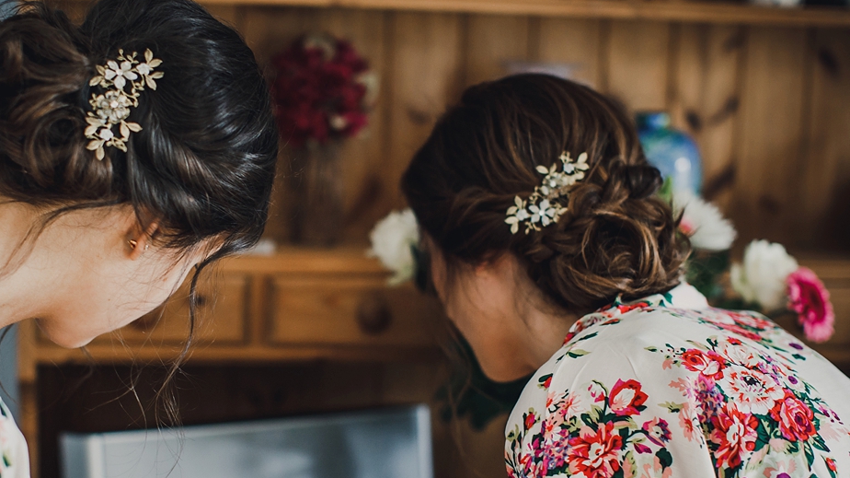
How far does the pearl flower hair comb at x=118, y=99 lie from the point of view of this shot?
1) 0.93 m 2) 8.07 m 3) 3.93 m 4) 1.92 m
1) 0.93 m
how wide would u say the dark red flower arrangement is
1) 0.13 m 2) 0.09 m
1) 0.13 m
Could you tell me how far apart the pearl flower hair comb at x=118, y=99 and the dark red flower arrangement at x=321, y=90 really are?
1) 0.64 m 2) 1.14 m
1) 0.64 m
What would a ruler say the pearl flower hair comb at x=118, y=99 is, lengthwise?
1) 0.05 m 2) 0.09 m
2) 0.09 m
